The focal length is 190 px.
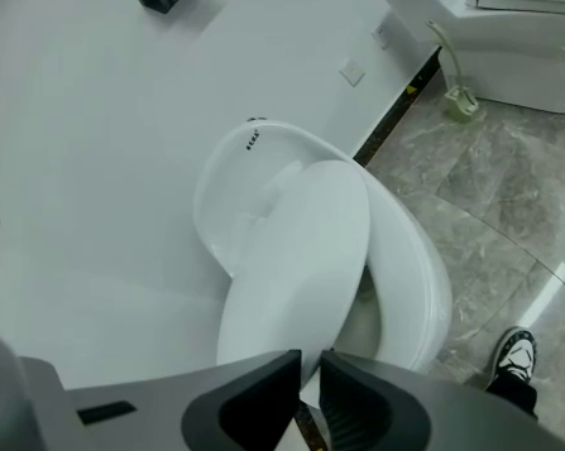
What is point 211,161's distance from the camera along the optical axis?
0.461 m

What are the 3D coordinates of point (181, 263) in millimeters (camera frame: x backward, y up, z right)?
(-853, -164, -478)

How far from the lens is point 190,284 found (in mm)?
922

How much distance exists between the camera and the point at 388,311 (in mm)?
194

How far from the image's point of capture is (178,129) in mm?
620

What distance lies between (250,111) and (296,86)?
193 millimetres

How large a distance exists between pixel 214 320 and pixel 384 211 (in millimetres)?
961

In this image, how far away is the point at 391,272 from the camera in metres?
0.211

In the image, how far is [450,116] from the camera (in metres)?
0.603

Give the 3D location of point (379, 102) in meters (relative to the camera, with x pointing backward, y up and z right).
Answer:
(-0.767, 0.588, 0.424)

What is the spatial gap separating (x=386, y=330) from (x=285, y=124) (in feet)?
1.420

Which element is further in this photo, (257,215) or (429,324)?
(257,215)

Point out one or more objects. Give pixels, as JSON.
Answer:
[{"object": "lid", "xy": [287, 277]}, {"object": "shoe", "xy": [515, 353]}]

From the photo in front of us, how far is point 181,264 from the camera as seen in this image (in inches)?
33.70

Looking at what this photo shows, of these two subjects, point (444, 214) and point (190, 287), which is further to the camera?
point (190, 287)

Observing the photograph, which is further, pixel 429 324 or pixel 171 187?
pixel 171 187

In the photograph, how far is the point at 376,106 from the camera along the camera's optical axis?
77.3 cm

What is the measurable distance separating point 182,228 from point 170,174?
0.222 metres
